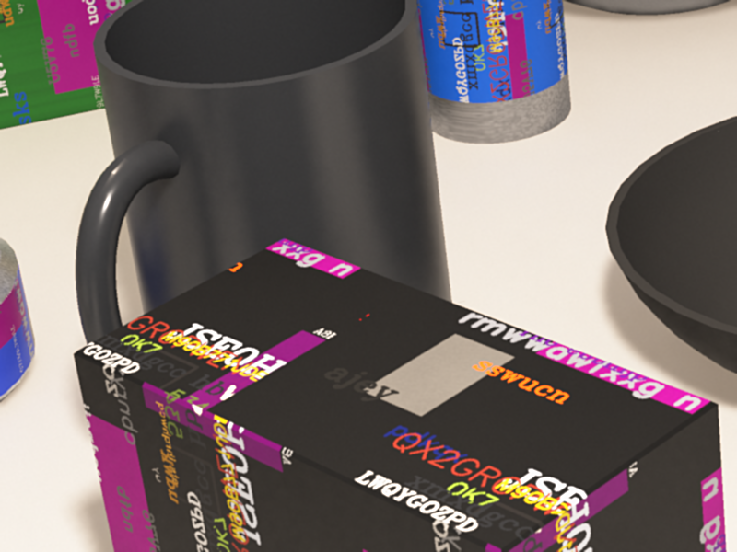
The surface at (581, 546) — depth?
=> Approx. 17.5 inches
Which is the far one, the surface at (261, 490) or the surface at (426, 34)?
=> The surface at (426, 34)
which is deeper the surface at (0, 483) or the surface at (617, 162)
=> The surface at (617, 162)
What is the distance between the surface at (261, 490) and the surface at (617, 162), measured point to point?
=> Approx. 11.6 inches
Which object has the greater depth, the surface at (532, 189) or the surface at (233, 418)?
=> The surface at (532, 189)
